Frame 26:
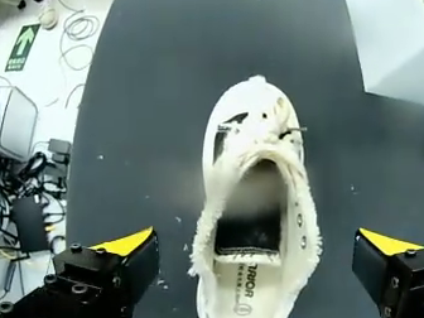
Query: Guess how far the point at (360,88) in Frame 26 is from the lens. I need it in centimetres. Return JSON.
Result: {"answer_cm": 31.5}
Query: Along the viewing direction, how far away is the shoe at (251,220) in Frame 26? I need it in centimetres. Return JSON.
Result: {"answer_cm": 20.2}
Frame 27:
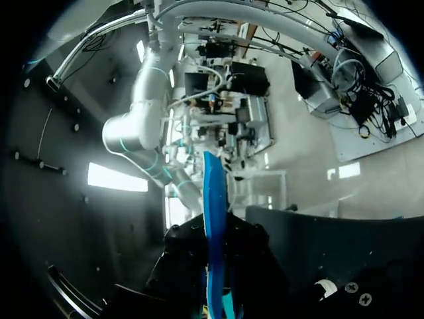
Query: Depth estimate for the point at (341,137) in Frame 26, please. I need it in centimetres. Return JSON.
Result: {"answer_cm": 29.6}
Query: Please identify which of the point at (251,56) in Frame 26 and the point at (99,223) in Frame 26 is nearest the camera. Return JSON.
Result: {"answer": "point at (99,223) in Frame 26"}
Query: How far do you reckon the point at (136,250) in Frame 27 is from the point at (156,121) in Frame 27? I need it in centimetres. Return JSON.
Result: {"answer_cm": 451.6}
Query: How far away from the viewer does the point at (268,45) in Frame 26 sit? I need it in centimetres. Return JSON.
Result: {"answer_cm": 31.1}
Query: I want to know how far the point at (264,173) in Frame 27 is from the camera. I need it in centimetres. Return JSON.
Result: {"answer_cm": 143.7}
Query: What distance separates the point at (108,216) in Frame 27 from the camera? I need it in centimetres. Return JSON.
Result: {"answer_cm": 227.0}
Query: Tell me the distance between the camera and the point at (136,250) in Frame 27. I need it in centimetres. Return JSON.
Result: {"answer_cm": 316.3}
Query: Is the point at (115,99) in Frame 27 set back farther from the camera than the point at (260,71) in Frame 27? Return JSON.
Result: {"answer": true}
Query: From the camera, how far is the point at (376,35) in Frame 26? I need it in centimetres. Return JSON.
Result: {"answer_cm": 28.1}
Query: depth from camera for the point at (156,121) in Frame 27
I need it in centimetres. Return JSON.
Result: {"answer_cm": 36.3}
